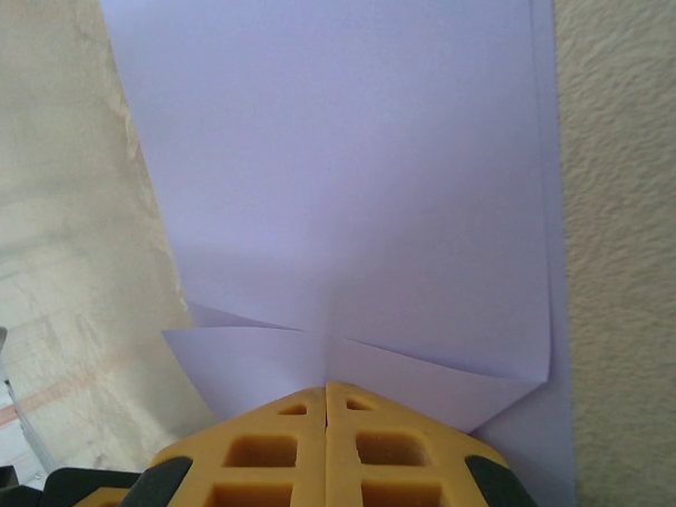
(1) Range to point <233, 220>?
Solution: 3.8 inches.
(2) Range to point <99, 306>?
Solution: 7.4 inches.
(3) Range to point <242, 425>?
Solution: 2.9 inches.
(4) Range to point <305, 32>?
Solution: 2.7 inches.
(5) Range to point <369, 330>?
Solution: 3.1 inches.
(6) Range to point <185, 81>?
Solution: 3.6 inches.
